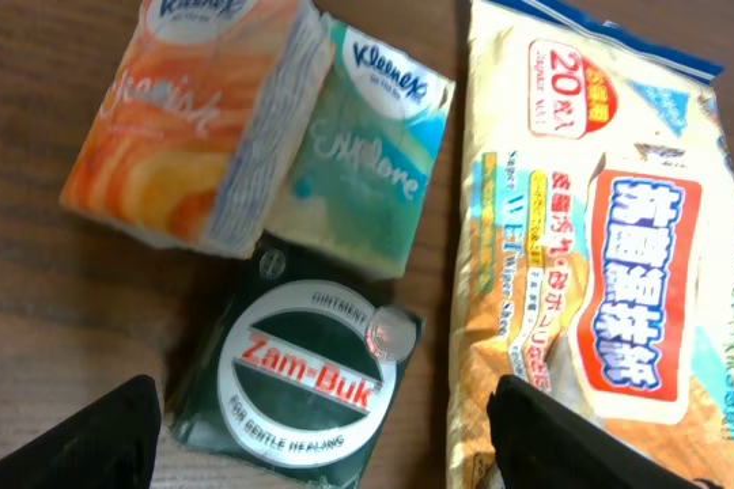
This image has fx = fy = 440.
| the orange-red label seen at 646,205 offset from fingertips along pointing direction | 3.2 in. |
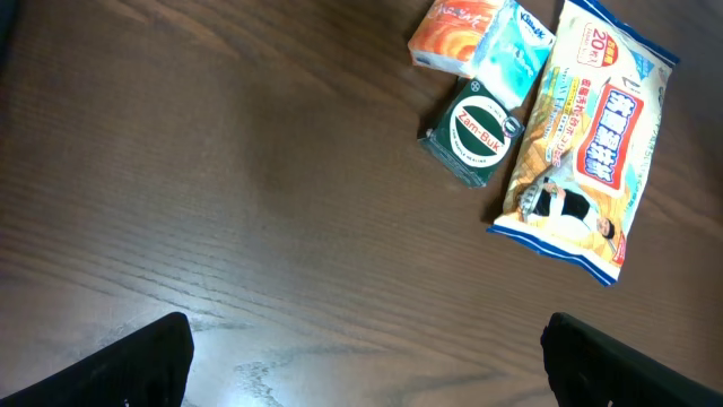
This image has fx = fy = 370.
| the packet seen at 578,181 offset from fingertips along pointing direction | 7.9 in. |
